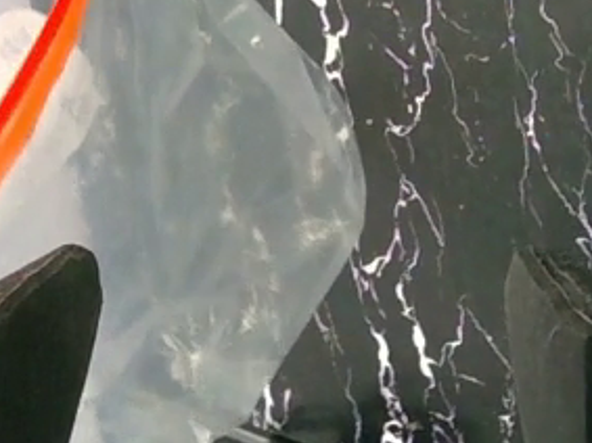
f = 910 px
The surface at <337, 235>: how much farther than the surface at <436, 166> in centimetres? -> about 7.5 cm
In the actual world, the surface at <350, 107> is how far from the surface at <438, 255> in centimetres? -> about 9.1 cm
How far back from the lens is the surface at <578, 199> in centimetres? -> about 37.4 cm
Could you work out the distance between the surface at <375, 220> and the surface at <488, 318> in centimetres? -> about 8.5 cm
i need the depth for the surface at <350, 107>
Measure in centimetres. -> about 47.7 cm
